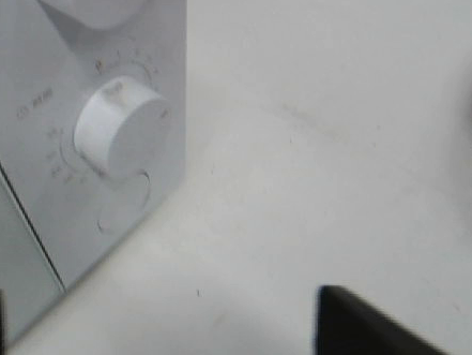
Query: Is the pointing axis of your fingers within 0.02 m of the round button at pixel (121, 204)?
a: Yes
b: No
Result: b
Query: How far ahead of the fingertips is the round button at pixel (121, 204), measured along the gripper's pointing direction?
a: 0.67 m
b: 0.15 m
c: 0.31 m
d: 1.44 m
Result: b
